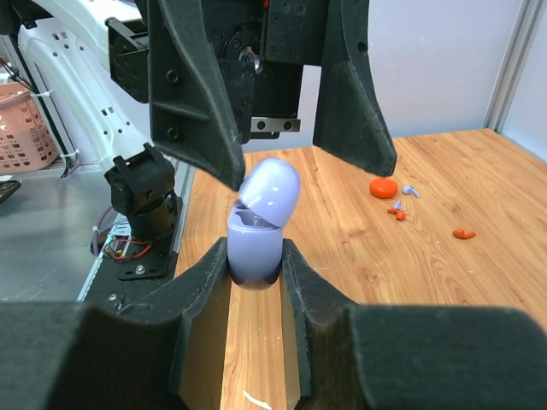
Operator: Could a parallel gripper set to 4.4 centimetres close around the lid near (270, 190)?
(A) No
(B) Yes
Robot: B
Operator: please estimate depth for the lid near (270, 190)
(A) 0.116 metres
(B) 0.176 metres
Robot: A
